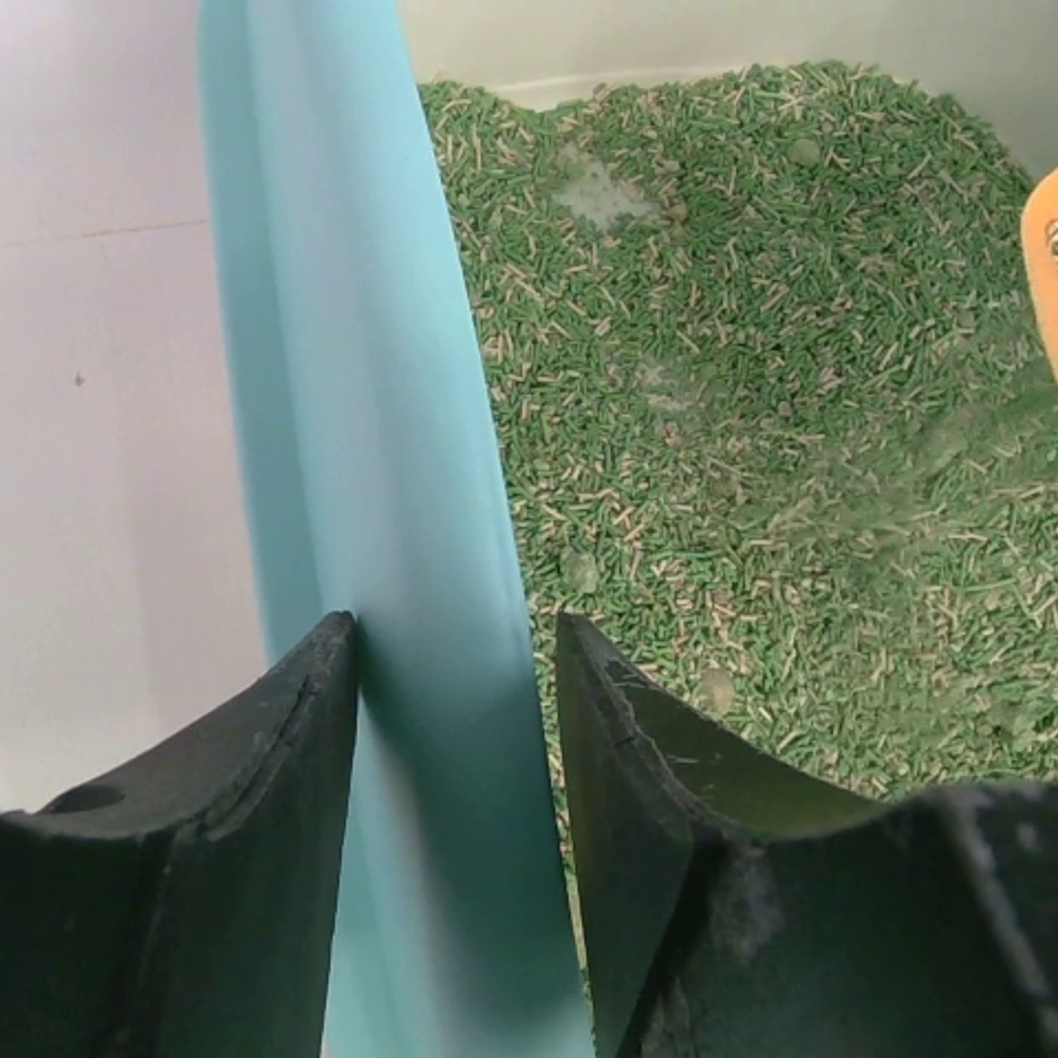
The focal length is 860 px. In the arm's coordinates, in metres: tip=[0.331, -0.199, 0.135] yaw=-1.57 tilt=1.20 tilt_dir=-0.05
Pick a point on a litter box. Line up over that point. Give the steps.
Litter box: at (371, 474)
Where the gripper would land: (456, 637)
Error right in the picture ≈ -0.016 m
Error up in the picture ≈ 0.020 m
Picture right, in the arm's axes = (cos(yaw), sin(yaw)) = (cos(-1.57), sin(-1.57)) = (0.001, -1.000)
Picture up, in the arm's axes = (-sin(yaw), cos(yaw)) = (1.000, 0.001)
Move = error right · picture right + error up · picture up = -0.016 · (0.001, -1.000) + 0.020 · (1.000, 0.001) = (0.020, 0.016) m
New position = tip + move = (0.331, -0.199) + (0.020, 0.016) = (0.351, -0.183) m
Distance to move = √(0.020² + 0.016²) = 0.026 m
Lined up to begin with (within 0.02 m)? 0.026 ≥ 0.02, so no
